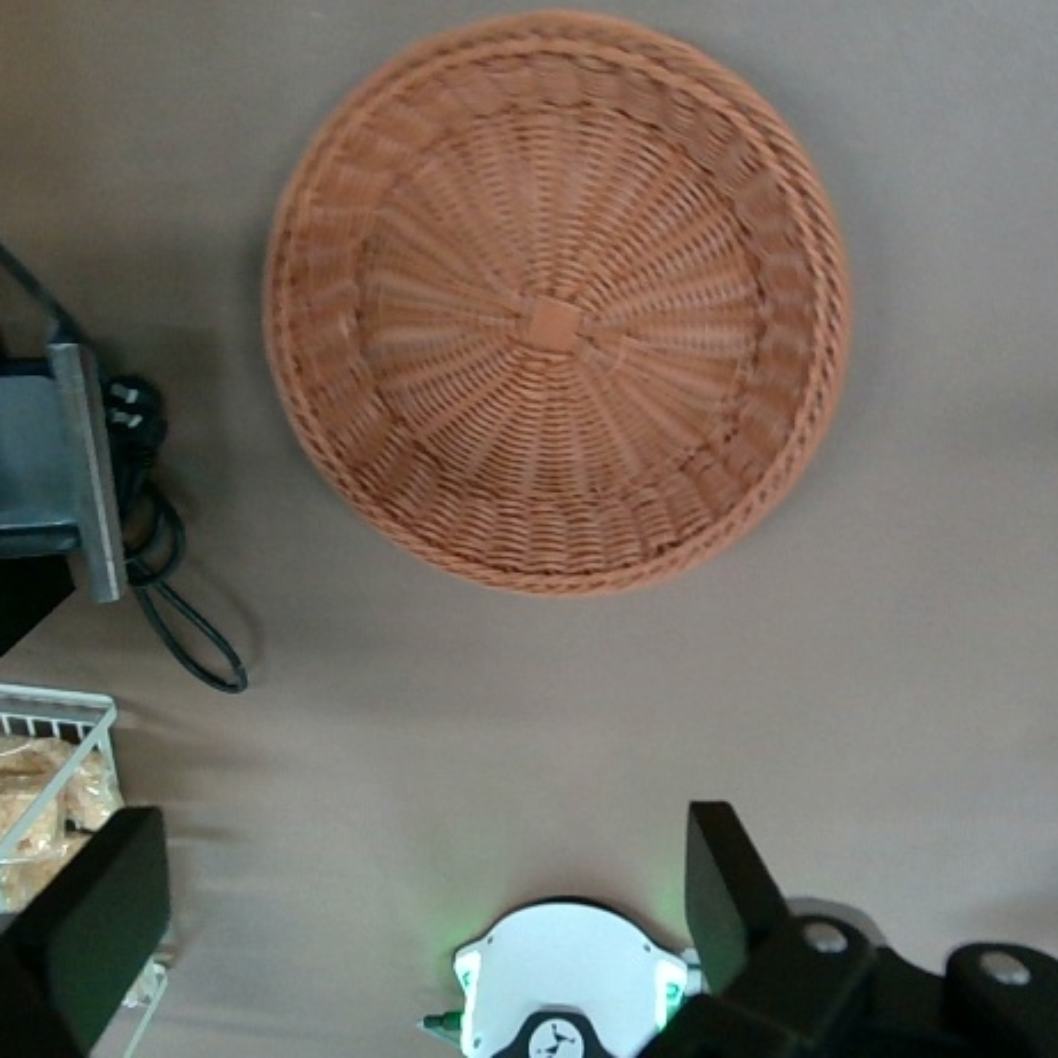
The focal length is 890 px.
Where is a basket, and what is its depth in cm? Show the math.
Position in the image: (555, 289)
Edge pixels: (352, 96), (766, 511)
Span in the image = √((766 - 352)² + (511 - 96)²) = 586 px
Real span ≈ 28.8 cm
Distance = focal length · real span / span in the image = 890 · 28.8 / 586 = 43.7 cm
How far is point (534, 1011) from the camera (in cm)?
63.0
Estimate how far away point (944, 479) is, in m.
0.515
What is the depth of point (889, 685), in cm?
58.0
